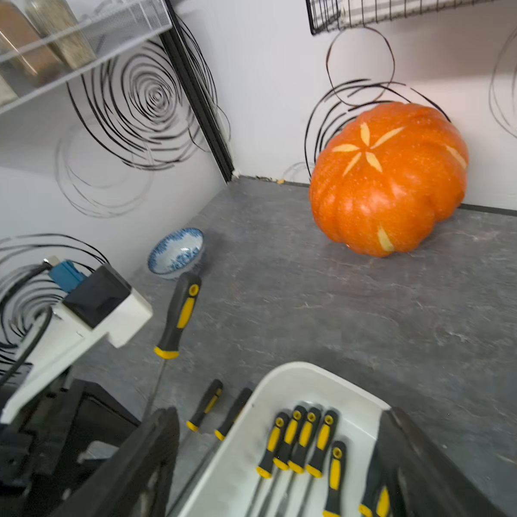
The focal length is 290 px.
Q1. End effector frame, image vertical: up or down toward the black-and-yellow-handled steel file @ <339, 447>?
A1. down

Q2. What's the along-axis gap between the gripper tips and the black-and-yellow-handled steel file @ <339, 447>? Answer in centimeters. Just the number.
A2. 12.1

Q3. does the gripper need to shift left to line up with the pumpkin
Yes or no?
A3. No

Q4. By how much, and which way, is the black-and-yellow-handled steel file @ <339, 447> off to the side of the gripper? Answer in centimeters.
A4. right by 6.1

